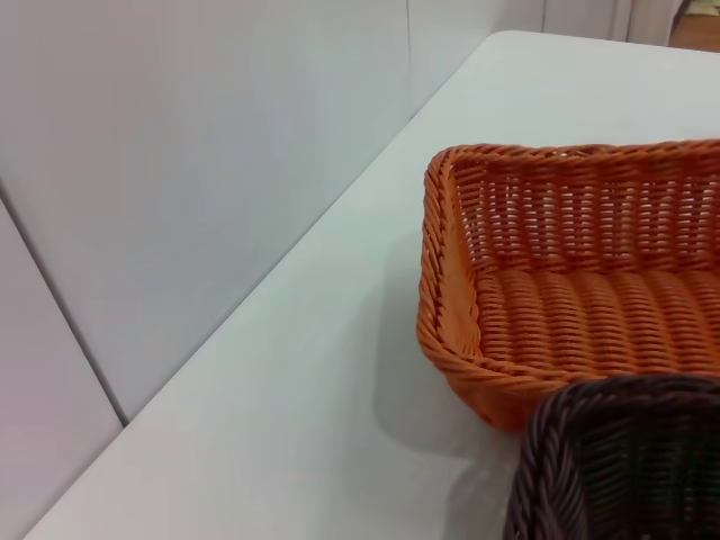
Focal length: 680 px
Q: The orange basket located at (585, 304) and point (387, 281): distance (m)?
A: 0.149 meters
Q: Give me the range from the camera to the orange basket located at (585, 304). I need it in m.
A: 0.499 meters
Q: From the camera, how far is point (511, 349) (m)?
A: 0.474 meters
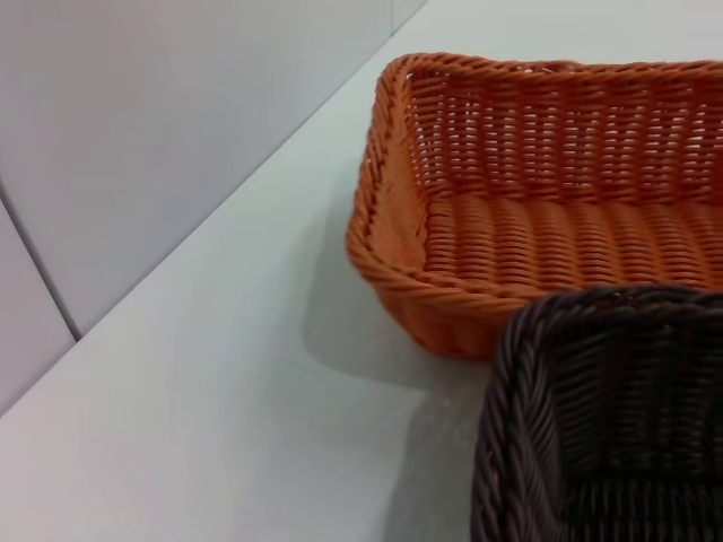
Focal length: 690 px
Q: Point (302, 342) and the brown basket located at (599, 418): distance (m)?
A: 0.173 meters
Q: Give me the range from the camera to point (208, 445). I need it in m.
A: 0.368 meters
Q: From the camera, how far is the brown basket located at (599, 418) (m)?
A: 0.341 meters
